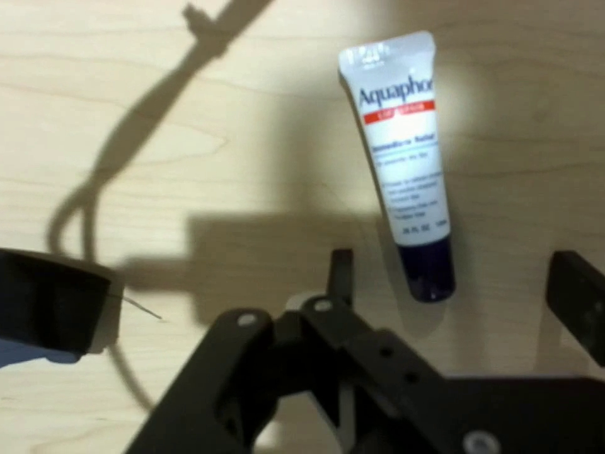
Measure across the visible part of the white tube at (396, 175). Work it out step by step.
Real size: about 7.7 cm
Endpoints: (385, 40), (406, 278)
Size in pixels = sqrt((406 - 385)^2 + (278 - 40)^2) = 239 px
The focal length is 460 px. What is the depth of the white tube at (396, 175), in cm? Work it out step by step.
Depth = focal length * real size / size in pixels = 460 * 7.7 / 239 = 14.8 cm
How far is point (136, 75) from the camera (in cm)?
15.7
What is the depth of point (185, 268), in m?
0.175
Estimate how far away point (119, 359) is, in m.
0.188
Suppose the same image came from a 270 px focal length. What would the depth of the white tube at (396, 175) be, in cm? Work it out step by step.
Depth = focal length * real size / size in pixels = 270 * 7.7 / 239 = 8.7 cm
